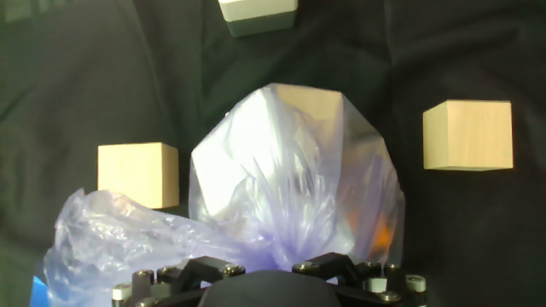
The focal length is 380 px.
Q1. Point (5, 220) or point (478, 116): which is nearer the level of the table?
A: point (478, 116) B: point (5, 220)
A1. B

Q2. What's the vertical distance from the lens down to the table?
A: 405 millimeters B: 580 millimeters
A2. A

